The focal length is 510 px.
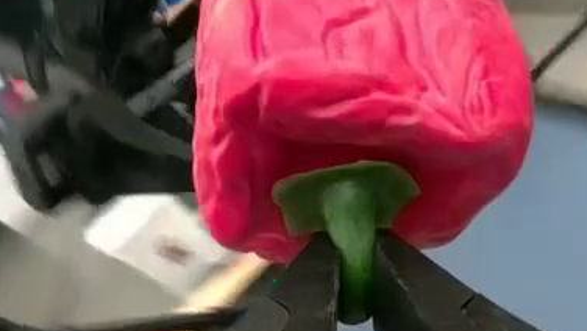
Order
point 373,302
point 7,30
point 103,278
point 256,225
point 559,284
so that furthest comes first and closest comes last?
point 103,278
point 559,284
point 7,30
point 256,225
point 373,302

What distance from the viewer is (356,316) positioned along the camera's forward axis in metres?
0.10

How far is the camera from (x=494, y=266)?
0.54 meters

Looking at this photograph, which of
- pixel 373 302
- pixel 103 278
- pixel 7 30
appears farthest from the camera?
pixel 103 278

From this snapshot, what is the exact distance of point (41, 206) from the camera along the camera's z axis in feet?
0.81

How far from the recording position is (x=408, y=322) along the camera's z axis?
72mm

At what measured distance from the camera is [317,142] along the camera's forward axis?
0.10m

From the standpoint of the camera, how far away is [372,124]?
0.10 meters

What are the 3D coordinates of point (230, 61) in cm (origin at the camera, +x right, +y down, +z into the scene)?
(-1.3, -2.1, 10.1)

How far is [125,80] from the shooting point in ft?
0.93

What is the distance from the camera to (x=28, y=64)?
29.1cm

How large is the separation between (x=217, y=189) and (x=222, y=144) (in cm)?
1.1

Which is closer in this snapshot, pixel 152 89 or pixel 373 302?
pixel 373 302

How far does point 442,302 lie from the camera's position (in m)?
0.07

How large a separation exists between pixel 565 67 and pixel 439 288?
7.453ft

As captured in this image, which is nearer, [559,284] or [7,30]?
[7,30]

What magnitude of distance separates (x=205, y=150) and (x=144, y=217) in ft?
8.00

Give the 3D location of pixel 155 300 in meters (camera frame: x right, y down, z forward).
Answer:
(-0.780, 0.763, 2.858)

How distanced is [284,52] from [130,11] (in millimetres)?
215

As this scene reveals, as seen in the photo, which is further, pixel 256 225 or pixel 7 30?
pixel 7 30

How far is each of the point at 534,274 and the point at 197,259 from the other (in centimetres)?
225.1

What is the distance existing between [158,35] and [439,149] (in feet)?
0.79

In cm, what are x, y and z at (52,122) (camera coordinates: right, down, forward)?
(-11.1, -2.0, 23.3)
